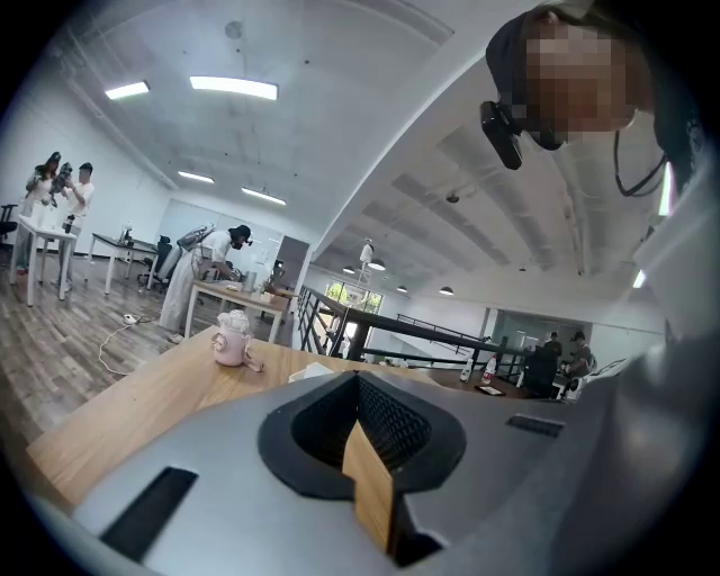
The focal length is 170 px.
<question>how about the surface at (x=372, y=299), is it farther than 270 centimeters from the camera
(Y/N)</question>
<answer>Y</answer>
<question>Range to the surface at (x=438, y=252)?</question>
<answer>503 centimeters</answer>
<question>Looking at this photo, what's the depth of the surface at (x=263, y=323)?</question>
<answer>355 centimeters</answer>
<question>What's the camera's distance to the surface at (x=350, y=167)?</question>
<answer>316 centimeters</answer>
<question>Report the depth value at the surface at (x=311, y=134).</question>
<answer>243 centimeters</answer>
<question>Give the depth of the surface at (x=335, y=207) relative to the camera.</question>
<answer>499 centimeters</answer>
